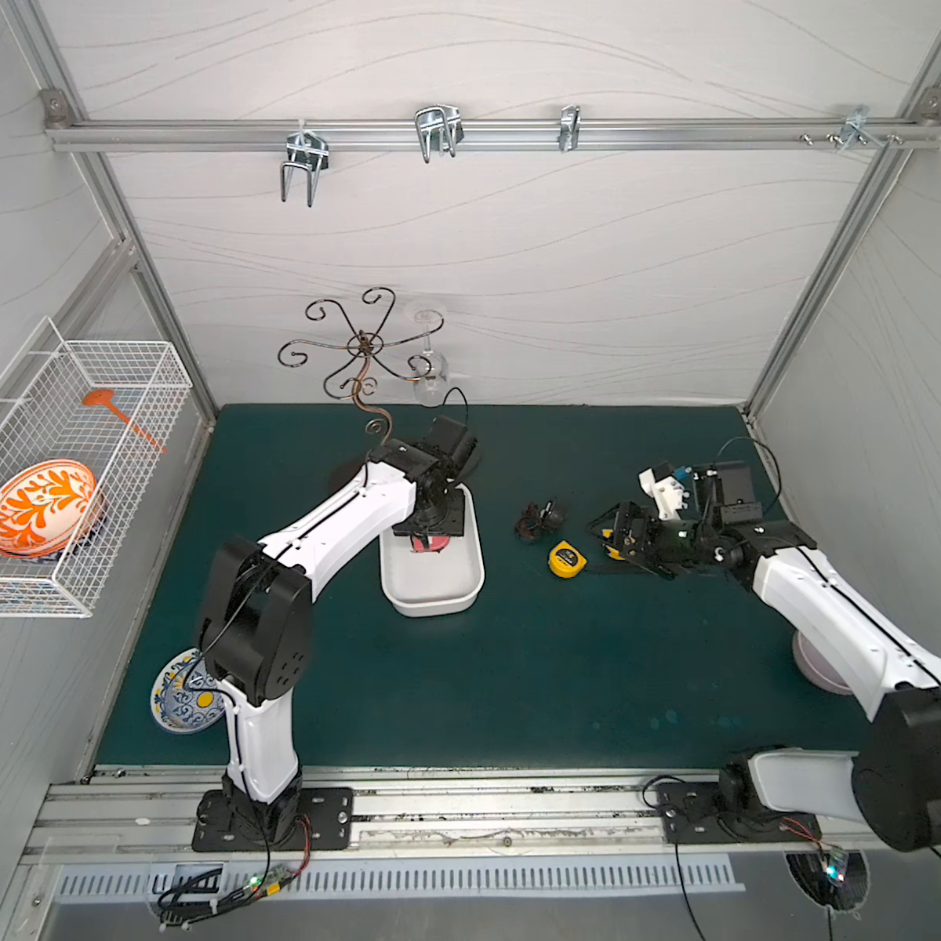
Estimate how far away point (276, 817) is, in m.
0.648
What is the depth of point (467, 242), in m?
0.970
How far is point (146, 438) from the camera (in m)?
0.707
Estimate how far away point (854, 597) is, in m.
0.523
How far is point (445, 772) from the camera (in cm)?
81.3
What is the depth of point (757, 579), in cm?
58.8
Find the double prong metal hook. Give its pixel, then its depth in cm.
(307, 148), 79.5 cm
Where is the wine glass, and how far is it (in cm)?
(431, 374), 97.1 cm
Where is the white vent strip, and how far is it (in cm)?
(77, 877), 70.6 cm
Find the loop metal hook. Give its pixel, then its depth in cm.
(440, 128), 77.9 cm
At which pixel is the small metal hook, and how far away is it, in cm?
(568, 130), 80.1 cm
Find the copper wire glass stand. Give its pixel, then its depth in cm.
(368, 348), 88.3 cm
